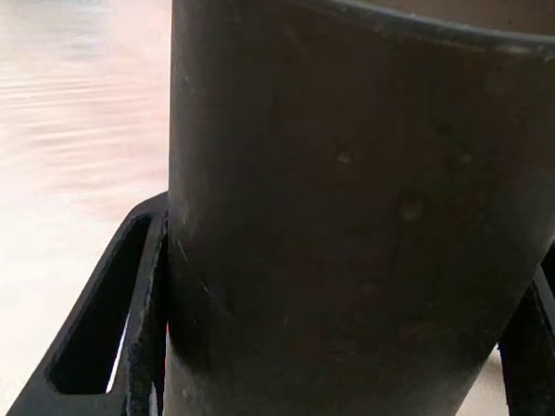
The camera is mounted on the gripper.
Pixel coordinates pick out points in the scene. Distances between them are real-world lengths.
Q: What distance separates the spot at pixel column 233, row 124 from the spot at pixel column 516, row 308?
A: 5.6cm
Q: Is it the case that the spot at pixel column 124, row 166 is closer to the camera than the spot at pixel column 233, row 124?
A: Nope
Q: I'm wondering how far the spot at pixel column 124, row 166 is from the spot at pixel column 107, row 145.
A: 3.4cm
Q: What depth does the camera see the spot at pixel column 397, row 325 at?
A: 8.1cm
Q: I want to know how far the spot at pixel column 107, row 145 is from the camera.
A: 46.4cm
